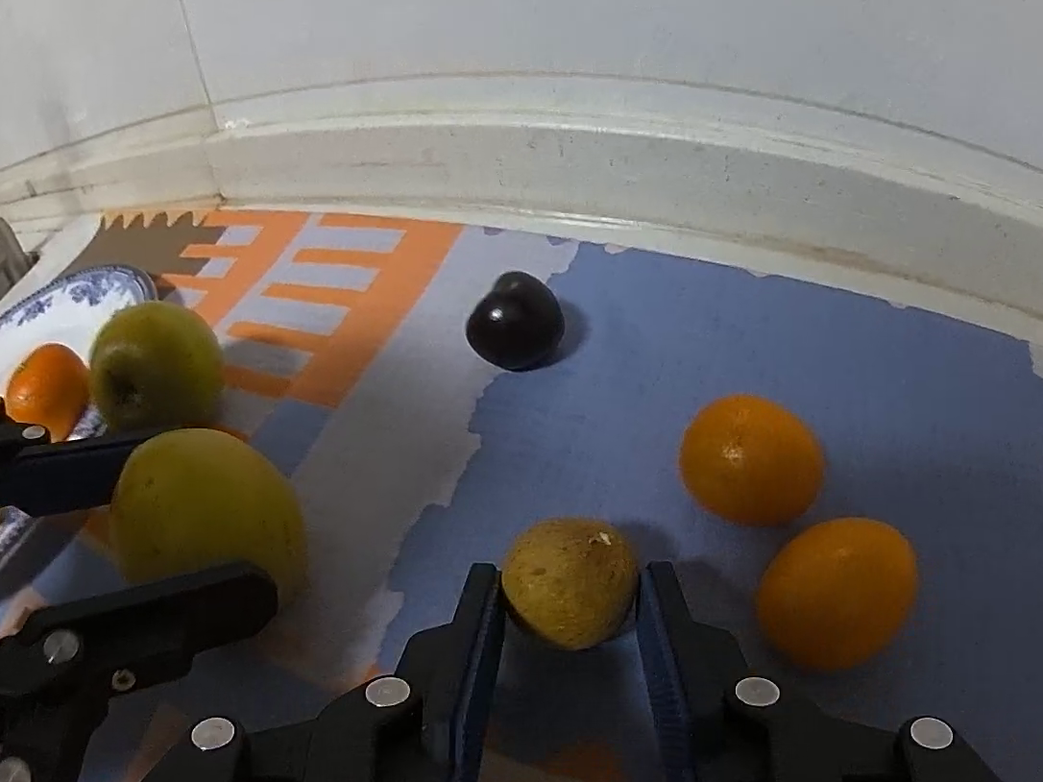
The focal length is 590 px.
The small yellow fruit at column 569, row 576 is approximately 25 mm in width.
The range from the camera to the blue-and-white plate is 233 mm.
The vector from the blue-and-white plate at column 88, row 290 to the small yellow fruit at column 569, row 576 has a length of 303 mm.
